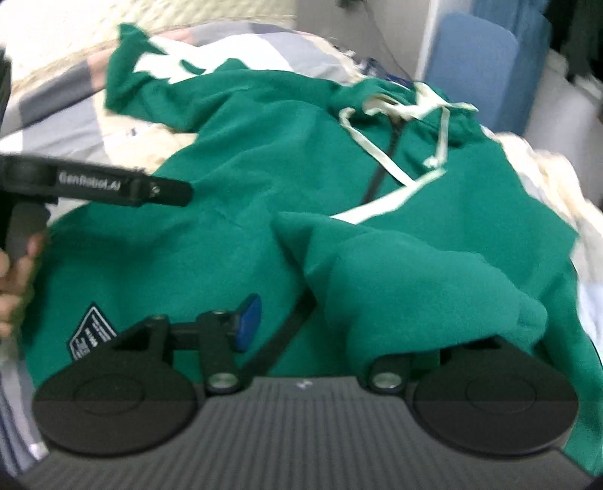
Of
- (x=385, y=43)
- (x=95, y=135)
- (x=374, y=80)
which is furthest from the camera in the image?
(x=385, y=43)

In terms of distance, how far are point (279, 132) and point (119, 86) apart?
0.361 metres

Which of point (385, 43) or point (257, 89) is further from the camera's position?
point (385, 43)

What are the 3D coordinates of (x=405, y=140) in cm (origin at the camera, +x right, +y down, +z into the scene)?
(16.4, -15.7, 42.1)

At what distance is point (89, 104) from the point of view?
1.283ft

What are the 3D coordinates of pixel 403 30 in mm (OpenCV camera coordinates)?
(499, -1050, 1080)

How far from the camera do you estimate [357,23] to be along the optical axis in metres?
1.199

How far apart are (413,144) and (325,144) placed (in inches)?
6.03

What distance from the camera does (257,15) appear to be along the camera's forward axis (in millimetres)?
812

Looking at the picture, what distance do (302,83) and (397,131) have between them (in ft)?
0.612

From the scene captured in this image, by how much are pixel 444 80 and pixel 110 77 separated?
1.361 meters

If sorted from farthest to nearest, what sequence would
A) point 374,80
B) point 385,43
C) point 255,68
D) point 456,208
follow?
point 385,43 → point 255,68 → point 374,80 → point 456,208

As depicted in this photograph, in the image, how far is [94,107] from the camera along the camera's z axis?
0.394 metres

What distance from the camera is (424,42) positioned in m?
1.053

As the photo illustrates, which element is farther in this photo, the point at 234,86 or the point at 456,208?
the point at 234,86

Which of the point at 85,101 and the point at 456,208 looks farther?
the point at 85,101

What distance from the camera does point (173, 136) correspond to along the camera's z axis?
0.381m

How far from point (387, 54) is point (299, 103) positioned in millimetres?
1201

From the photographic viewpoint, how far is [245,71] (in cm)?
40.6

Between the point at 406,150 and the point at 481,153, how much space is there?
12.9 centimetres

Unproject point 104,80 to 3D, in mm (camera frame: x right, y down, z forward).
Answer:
(-429, -332, 411)

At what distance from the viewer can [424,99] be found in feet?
1.570

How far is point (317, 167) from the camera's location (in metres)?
0.341
